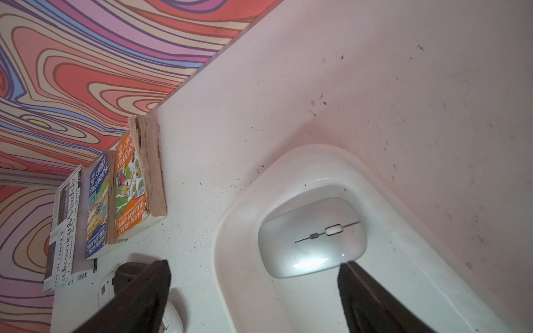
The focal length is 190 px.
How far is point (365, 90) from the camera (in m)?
0.203
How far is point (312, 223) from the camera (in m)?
0.184
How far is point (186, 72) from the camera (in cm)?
40.6
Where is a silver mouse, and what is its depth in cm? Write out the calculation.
Position in the image: (315, 237)
Edge pixels: (260, 255), (360, 222)
Span in the image = √((360 − 260)² + (255 − 222)²) = 105 px
Physical span ≈ 10.7 cm
Distance = focal length × physical span / span in the image = 190 × 10.7 / 105 = 19.4 cm
